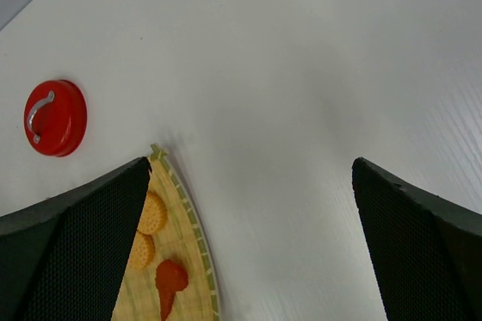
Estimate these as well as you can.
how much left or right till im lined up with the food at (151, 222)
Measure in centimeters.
Left by 11.5 centimetres
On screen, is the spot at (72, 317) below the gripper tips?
Yes
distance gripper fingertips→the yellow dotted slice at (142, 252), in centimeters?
30.6 centimetres
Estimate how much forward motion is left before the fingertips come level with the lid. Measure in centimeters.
21.0 centimetres
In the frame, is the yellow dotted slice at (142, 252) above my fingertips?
No
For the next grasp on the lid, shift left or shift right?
Left
